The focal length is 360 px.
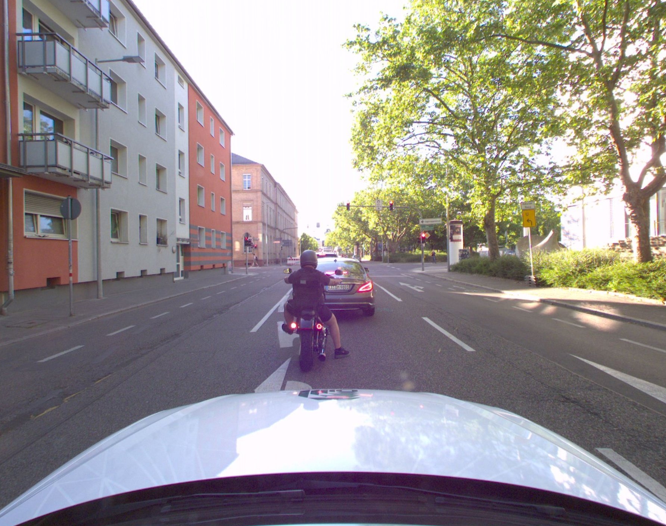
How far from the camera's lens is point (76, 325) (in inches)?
343

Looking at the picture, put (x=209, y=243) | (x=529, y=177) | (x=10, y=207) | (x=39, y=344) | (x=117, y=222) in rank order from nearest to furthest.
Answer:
1. (x=39, y=344)
2. (x=10, y=207)
3. (x=117, y=222)
4. (x=529, y=177)
5. (x=209, y=243)

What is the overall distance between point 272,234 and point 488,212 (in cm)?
4100

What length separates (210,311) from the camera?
10264mm

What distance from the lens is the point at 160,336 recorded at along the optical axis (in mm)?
7173

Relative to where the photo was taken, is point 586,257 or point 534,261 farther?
point 534,261

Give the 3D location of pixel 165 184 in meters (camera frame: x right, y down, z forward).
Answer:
(-8.86, -4.11, 18.74)

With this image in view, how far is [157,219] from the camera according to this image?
712 inches

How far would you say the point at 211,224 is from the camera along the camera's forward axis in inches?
1023

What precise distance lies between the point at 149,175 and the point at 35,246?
24.9 ft

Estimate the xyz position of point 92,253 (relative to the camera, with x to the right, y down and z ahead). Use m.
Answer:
(-8.70, -0.35, 12.79)

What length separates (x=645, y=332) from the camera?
23.8 feet

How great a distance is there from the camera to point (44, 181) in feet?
34.8

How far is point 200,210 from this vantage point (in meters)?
23.8

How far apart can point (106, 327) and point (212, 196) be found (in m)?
20.0

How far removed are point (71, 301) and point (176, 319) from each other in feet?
18.5

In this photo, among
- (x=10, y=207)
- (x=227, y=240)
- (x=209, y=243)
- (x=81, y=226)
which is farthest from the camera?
(x=227, y=240)

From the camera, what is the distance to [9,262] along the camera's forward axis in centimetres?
924

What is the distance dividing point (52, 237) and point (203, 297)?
5.16m

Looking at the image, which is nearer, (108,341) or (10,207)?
(108,341)

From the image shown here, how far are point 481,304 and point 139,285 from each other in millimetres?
14317

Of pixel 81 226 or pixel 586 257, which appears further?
pixel 586 257

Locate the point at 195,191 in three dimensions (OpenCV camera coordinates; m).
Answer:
(-8.90, -4.55, 22.94)
